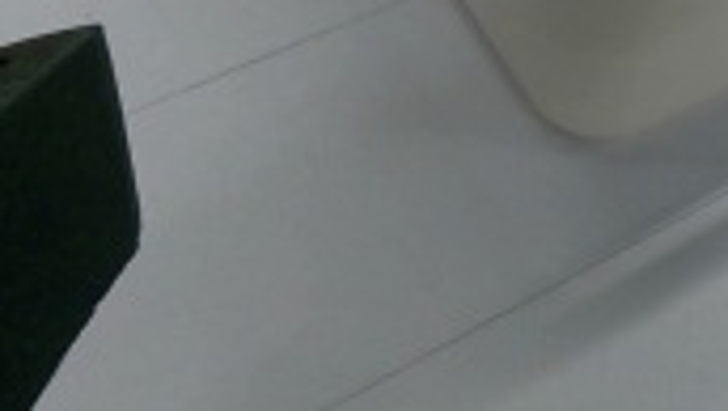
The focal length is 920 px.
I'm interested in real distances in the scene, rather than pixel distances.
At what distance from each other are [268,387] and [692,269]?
0.097 metres

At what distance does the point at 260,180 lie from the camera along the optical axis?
0.753 ft

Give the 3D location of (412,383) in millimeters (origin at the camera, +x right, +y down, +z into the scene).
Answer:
(11, 38, 200)

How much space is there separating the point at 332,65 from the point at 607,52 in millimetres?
83

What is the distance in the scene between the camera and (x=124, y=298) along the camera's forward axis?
0.718 ft

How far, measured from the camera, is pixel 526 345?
0.657 ft

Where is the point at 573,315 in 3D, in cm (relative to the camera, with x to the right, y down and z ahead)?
(4.7, 2.5, 20.2)

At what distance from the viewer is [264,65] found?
246mm

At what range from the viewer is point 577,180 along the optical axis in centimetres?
21.8

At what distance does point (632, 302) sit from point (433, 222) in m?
0.050

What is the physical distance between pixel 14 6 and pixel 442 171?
129 millimetres

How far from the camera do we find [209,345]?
21.1cm

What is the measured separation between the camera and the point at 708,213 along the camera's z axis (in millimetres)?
209

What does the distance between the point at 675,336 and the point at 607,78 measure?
59mm

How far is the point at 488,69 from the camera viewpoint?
0.237 m

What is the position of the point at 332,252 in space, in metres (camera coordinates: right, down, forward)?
(-0.006, 0.010, 0.218)

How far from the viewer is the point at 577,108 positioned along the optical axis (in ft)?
0.681

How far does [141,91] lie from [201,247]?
5.0cm
